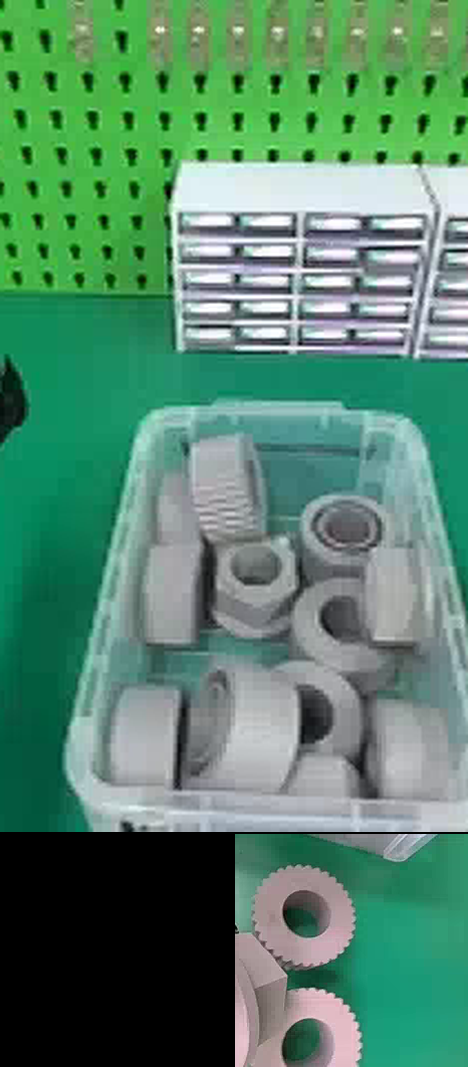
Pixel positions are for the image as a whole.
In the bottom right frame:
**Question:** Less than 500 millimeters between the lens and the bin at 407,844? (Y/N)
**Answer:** Y

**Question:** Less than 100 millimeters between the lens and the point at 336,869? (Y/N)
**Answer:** N

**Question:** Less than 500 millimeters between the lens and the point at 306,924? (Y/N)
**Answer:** Y

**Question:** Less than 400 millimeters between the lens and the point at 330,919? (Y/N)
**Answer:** Y

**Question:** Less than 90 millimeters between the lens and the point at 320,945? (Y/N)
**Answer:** N

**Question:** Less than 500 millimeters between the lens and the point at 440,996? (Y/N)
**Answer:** Y

